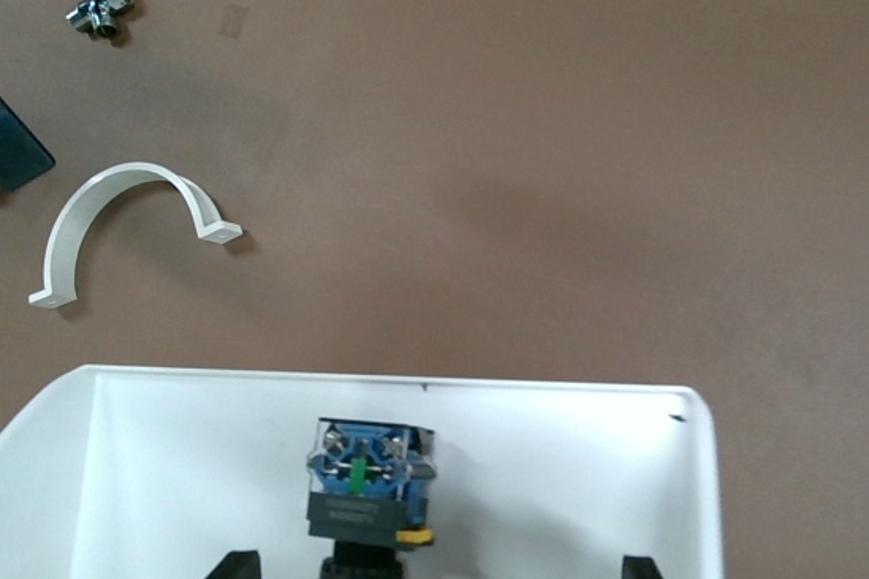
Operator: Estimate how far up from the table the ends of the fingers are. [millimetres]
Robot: 265 mm.
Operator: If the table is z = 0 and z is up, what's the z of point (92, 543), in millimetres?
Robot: 206 mm.
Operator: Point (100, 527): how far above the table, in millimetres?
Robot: 204 mm.
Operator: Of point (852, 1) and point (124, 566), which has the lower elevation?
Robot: Point (852, 1).
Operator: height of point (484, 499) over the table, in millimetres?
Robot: 205 mm.
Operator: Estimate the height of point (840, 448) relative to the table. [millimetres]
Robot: 0 mm.
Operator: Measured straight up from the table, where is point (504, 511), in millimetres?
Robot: 205 mm.
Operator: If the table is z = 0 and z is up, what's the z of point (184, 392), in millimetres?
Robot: 204 mm.
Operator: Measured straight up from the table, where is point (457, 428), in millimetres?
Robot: 206 mm.
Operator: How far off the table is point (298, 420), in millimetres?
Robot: 204 mm.
